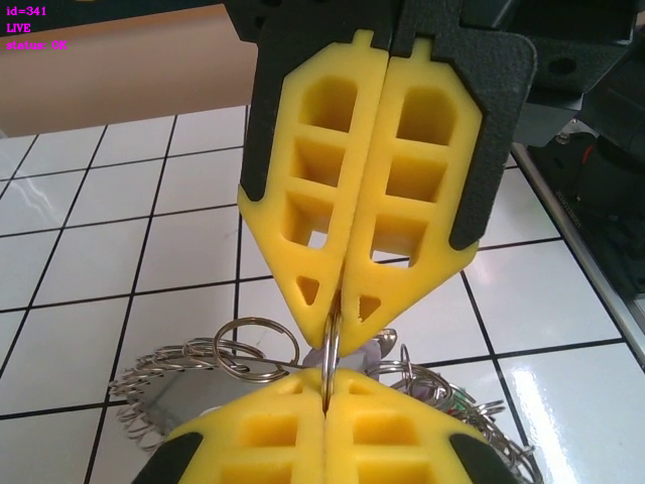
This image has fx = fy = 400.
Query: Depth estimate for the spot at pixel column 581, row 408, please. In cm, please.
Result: 27.0 cm
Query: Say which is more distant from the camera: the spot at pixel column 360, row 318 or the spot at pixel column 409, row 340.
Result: the spot at pixel column 409, row 340
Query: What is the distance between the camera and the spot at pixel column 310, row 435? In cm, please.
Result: 6.4 cm
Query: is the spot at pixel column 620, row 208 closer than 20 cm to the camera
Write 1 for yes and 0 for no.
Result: 0
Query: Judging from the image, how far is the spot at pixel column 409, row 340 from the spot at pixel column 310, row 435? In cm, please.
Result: 26.4 cm
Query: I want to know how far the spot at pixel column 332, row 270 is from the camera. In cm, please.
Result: 8.4 cm
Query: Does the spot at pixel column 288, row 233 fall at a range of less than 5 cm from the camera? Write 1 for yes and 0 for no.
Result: 0
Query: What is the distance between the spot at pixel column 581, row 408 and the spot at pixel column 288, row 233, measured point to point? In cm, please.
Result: 28.3 cm
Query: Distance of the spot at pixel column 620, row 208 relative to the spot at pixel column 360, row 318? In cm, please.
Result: 36.1 cm
